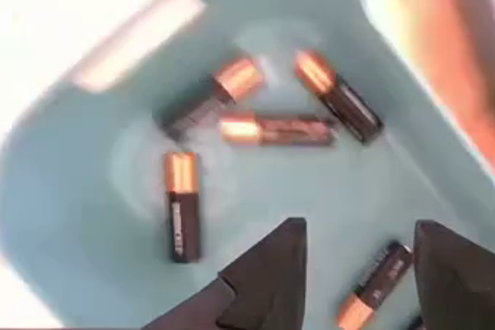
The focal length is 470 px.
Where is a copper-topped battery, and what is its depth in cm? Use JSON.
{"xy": [235, 82], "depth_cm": 20.2}
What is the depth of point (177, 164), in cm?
20.5
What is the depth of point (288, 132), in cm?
21.0
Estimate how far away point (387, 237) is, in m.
0.231
